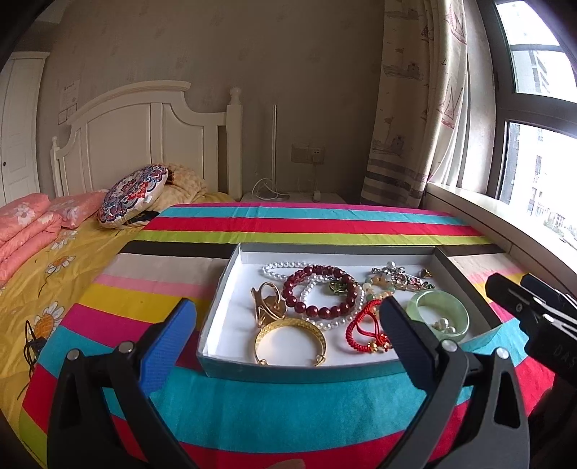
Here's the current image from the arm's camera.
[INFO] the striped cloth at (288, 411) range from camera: 12.4 centimetres
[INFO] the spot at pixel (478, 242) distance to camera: 38.5 centimetres
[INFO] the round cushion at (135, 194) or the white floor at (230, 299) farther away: the round cushion
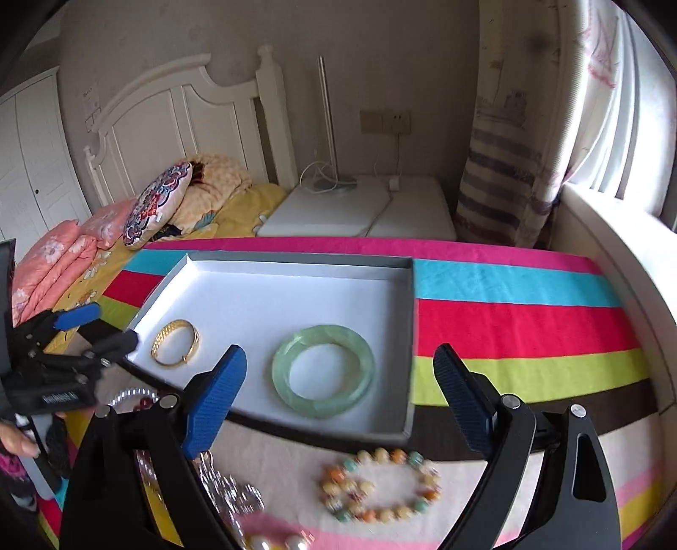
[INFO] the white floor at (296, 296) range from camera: 27.0 centimetres
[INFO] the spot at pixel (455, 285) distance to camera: 25.9 centimetres
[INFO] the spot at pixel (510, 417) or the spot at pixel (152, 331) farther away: the spot at pixel (152, 331)
